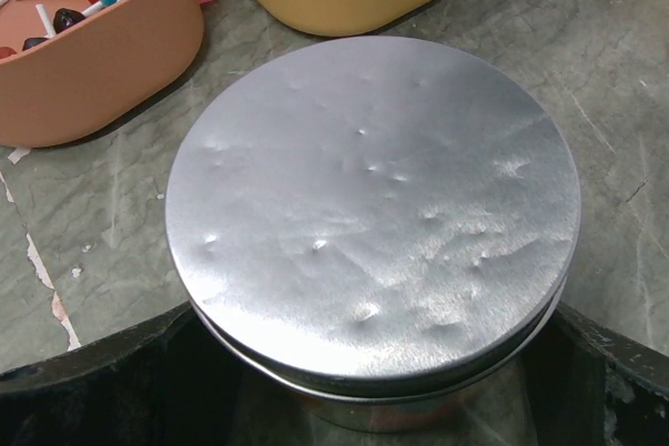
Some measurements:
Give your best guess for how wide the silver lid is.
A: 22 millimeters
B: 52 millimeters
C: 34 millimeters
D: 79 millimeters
D
